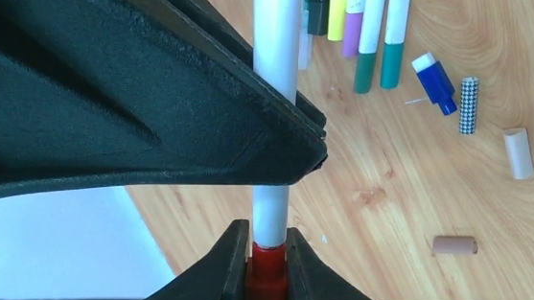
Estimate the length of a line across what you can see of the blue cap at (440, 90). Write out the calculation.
Physical size ≈ 3.4 cm
Edge pixels: (427, 65), (452, 112)
Apparent size = sqrt((452 - 427)^2 + (112 - 65)^2) = 53 px
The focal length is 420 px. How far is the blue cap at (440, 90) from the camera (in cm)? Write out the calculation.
Distance from the camera = focal length * physical size / apparent size = 420 * 3.4 / 53 = 26.9 cm
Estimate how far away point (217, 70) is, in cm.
7.7
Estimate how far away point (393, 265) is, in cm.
36.7
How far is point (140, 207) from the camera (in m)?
0.638
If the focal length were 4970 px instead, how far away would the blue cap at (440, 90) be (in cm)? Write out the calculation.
Distance from the camera = focal length * physical size / apparent size = 4970 * 3.4 / 53 = 318.8 cm
